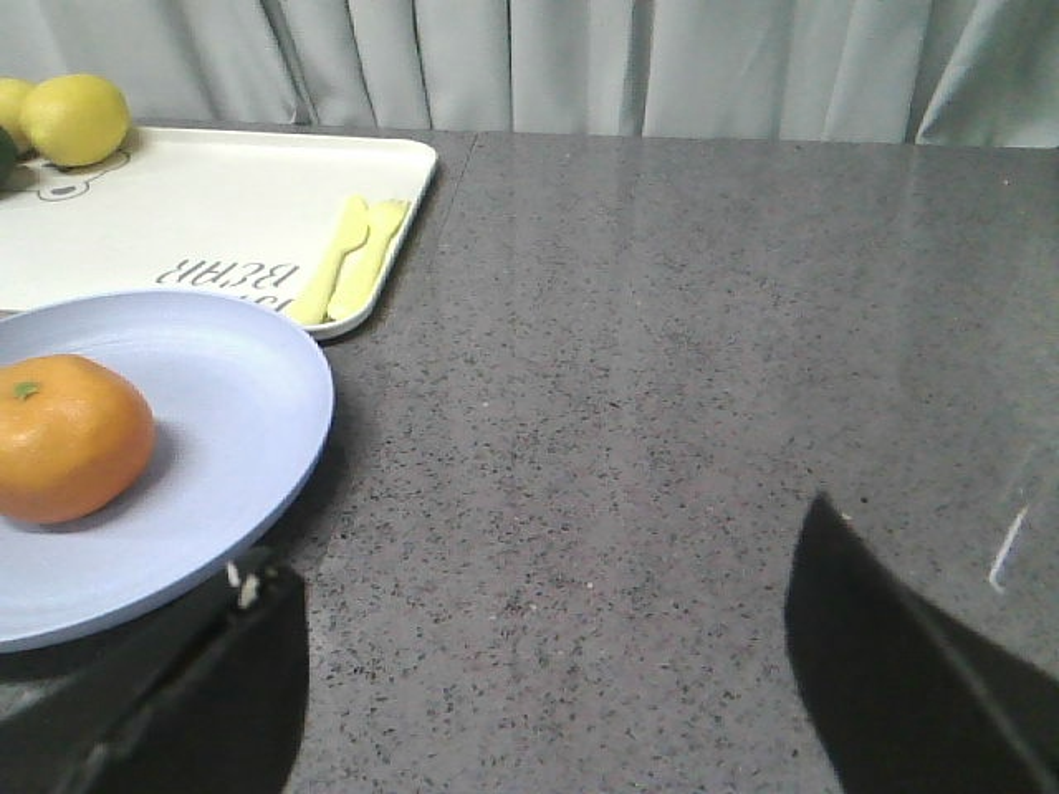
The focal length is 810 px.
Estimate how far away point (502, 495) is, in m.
0.38
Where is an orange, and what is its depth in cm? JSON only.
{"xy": [67, 439], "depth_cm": 33.5}
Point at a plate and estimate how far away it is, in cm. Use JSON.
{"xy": [232, 416], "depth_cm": 41.4}
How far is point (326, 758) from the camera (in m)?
0.28
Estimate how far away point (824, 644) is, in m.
0.10
